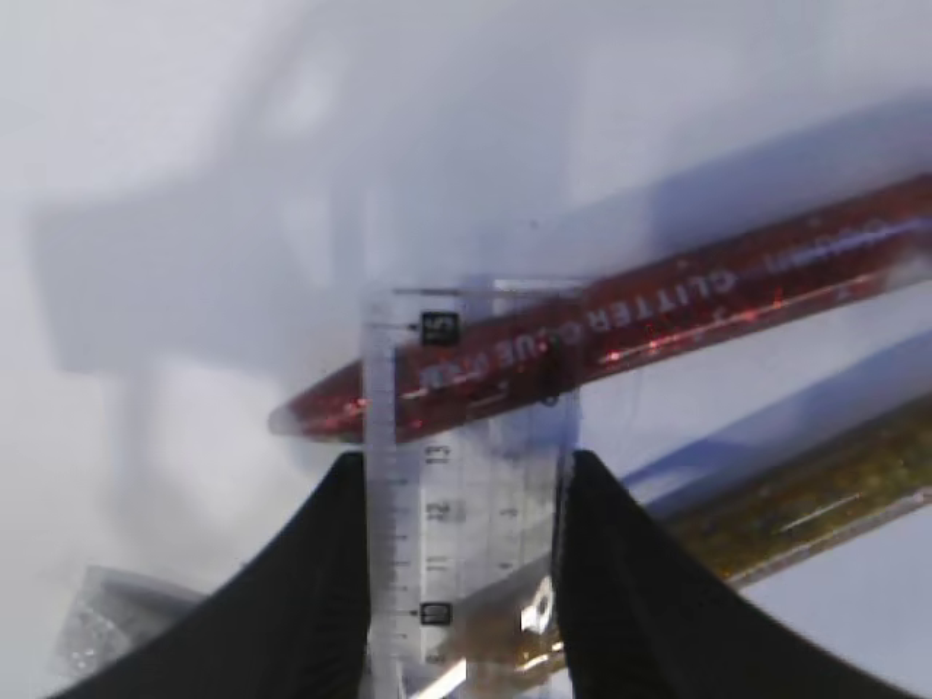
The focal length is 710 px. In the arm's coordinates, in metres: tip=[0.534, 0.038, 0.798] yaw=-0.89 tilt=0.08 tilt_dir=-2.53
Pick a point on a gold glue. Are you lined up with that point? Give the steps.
Gold glue: at (816, 503)
Where the gripper would land: (462, 472)
Gap right in the image ≈ 0.056 m
Gap up in the image ≈ 0.001 m
Image right, in the arm's axes = (cos(yaw), sin(yaw)) = (cos(-0.89), sin(-0.89)) = (0.629, -0.777)
Image up, in the arm's axes = (-sin(yaw), cos(yaw)) = (0.777, 0.629)
Move = gap right × image right + gap up × image up = 0.056 × (0.629, -0.777) + 0.001 × (0.777, 0.629) = (0.036, -0.043) m
Goal = tip + move = (0.534, 0.038) + (0.036, -0.043) = (0.570, -0.005) m
Distance to move = √(0.036² + (-0.043)²) = 0.056 m
Lined up (within 0.02 m)? 0.056 ≥ 0.02, so no
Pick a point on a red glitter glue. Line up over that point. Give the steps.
Red glitter glue: at (685, 299)
Where the gripper would land: (462, 472)
Gap right in the image ≈ 0.030 m
Gap up in the image ≈ 0.036 m
Image right, in the arm's axes = (cos(yaw), sin(yaw)) = (cos(-0.89), sin(-0.89)) = (0.629, -0.777)
Image up, in the arm's axes = (-sin(yaw), cos(yaw)) = (0.777, 0.629)
Move = gap right × image right + gap up × image up = 0.030 × (0.629, -0.777) + 0.036 × (0.777, 0.629) = (0.047, -0.001) m
Goal = tip + move = (0.534, 0.038) + (0.047, -0.001) = (0.581, 0.037) m
Distance to move = √(0.047² + (-0.001)²) = 0.047 m
Already lined up (within 0.02 m)? 0.047 ≥ 0.02, so no
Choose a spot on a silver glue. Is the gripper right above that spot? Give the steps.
Silver glue: at (102, 628)
Where the gripper would land: (462, 472)
Gap right in the image ≈ -0.062 m
Gap up in the image ≈ -0.027 m
Image right, in the arm's axes = (cos(yaw), sin(yaw)) = (cos(-0.89), sin(-0.89)) = (0.629, -0.777)
Image up, in the arm's axes = (-sin(yaw), cos(yaw)) = (0.777, 0.629)
Move = gap right × image right + gap up × image up = -0.062 × (0.629, -0.777) + (-0.027) × (0.777, 0.629) = (-0.060, 0.031) m
Goal = tip + move = (0.534, 0.038) + (-0.060, 0.031) = (0.474, 0.069) m
Distance to move = √((-0.060)² + 0.031²) = 0.068 m
Lined up (within 0.02 m)? 0.068 ≥ 0.02, so no
